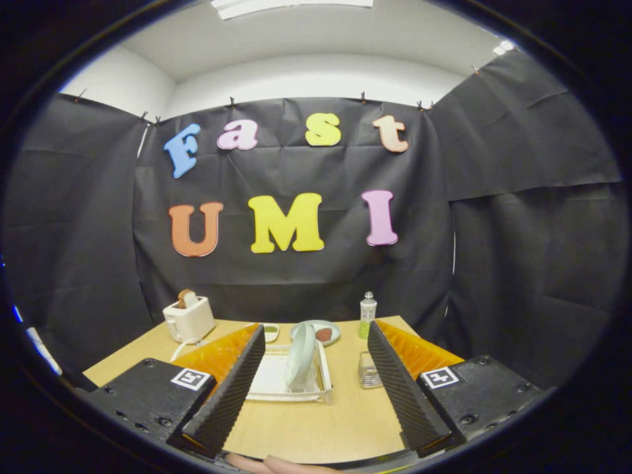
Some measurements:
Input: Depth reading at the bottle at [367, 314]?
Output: 27.6 in
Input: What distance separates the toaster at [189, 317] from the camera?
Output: 23.7 in
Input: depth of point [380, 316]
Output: 38.3 in
